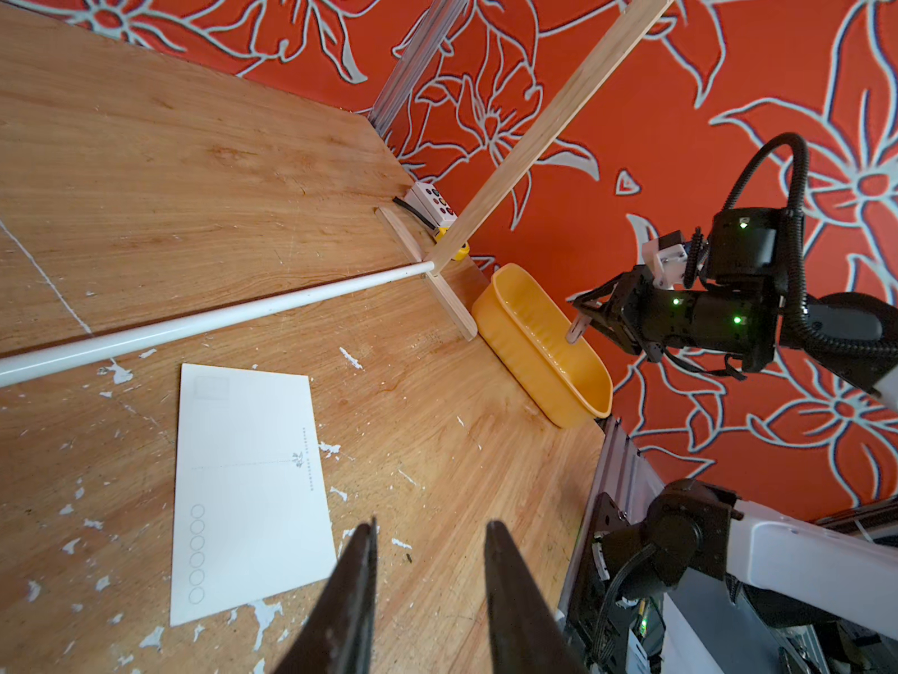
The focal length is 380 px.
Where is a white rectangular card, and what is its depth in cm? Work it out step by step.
Location: (252, 529)
Edge pixels: (175, 494), (326, 500)
Size in the image = sqrt((326 - 175)^2 + (500 - 494)^2) = 151 px
True size ≈ 9.4 cm
Distance from the camera = focal length * true size / size in the image = 380 * 9.4 / 151 = 23.7 cm
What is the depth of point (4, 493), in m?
0.178
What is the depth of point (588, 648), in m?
0.353
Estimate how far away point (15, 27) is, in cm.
33.0
